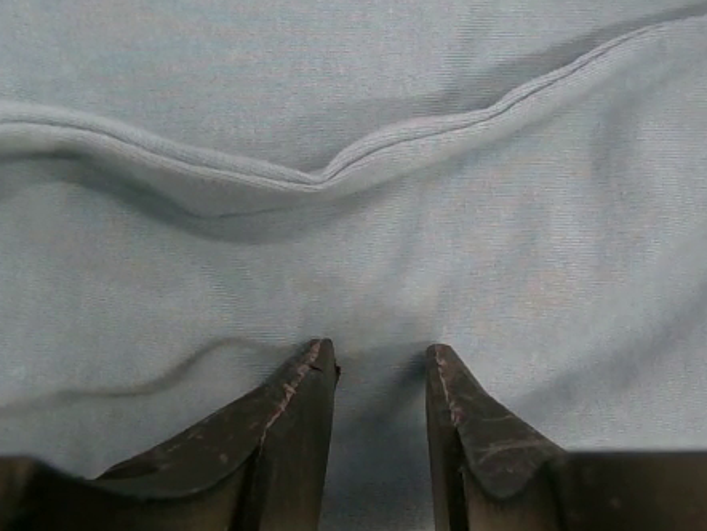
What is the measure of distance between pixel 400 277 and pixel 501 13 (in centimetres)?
6.7

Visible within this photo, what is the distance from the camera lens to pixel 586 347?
15.8cm

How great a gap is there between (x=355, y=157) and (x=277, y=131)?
0.060ft

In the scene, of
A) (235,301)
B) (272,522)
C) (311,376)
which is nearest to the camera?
(272,522)

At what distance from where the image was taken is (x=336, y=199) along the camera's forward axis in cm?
14.3

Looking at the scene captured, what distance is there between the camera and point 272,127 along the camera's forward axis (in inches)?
5.56

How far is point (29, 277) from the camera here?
0.135m

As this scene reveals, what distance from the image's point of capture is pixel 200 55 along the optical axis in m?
0.137

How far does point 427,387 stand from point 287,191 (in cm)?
5.5

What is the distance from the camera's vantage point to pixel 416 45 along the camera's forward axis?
146mm

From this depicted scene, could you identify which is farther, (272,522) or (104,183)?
(104,183)

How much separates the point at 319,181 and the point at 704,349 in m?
0.114

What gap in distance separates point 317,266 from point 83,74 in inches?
2.46

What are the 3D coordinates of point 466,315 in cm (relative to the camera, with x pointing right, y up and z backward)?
(2.8, -1.2, -15.1)

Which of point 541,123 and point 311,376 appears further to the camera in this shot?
point 541,123

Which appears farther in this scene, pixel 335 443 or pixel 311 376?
pixel 335 443

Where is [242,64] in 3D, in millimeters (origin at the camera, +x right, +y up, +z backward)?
(-24, 43, -139)

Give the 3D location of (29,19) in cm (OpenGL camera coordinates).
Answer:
(-6.4, 4.9, -13.1)

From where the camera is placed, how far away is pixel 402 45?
0.475 feet

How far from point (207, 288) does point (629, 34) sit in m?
0.118

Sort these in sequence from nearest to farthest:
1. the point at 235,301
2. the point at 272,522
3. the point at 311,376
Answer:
the point at 272,522 < the point at 311,376 < the point at 235,301

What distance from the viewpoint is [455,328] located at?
151mm

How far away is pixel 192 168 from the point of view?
132mm
